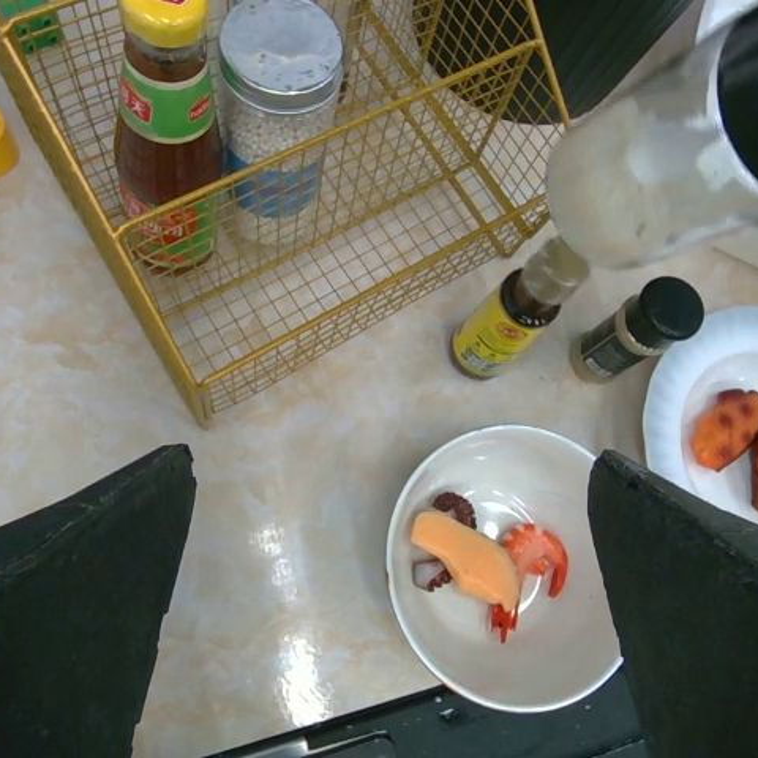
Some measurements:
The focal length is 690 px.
- To widen the gap between the yellow-labelled bottle at (499, 330) and the silver-lidded jar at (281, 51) by nudging only the silver-lidded jar, which side of the silver-lidded jar do you touch, left or right, in the camera's view?
= right
- If I draw an arrow from the gripper to the silver-lidded jar, does it point right or left?
= left
